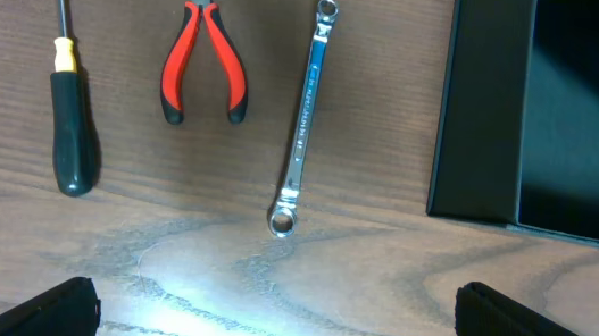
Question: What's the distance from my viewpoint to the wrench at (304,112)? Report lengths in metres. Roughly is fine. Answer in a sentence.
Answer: The camera is separated from the wrench at (304,112) by 0.25 metres.

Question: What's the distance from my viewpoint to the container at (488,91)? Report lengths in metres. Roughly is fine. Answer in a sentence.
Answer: The camera is separated from the container at (488,91) by 0.23 metres.

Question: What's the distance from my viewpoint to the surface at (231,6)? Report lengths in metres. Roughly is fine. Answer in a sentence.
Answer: The camera is separated from the surface at (231,6) by 0.25 metres.

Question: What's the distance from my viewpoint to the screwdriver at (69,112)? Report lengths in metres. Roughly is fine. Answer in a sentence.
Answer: The camera is separated from the screwdriver at (69,112) by 0.21 metres.

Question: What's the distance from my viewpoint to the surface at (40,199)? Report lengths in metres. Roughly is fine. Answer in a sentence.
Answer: The camera is separated from the surface at (40,199) by 0.22 metres.

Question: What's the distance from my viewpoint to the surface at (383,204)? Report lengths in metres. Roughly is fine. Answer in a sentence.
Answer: The camera is separated from the surface at (383,204) by 0.26 metres.

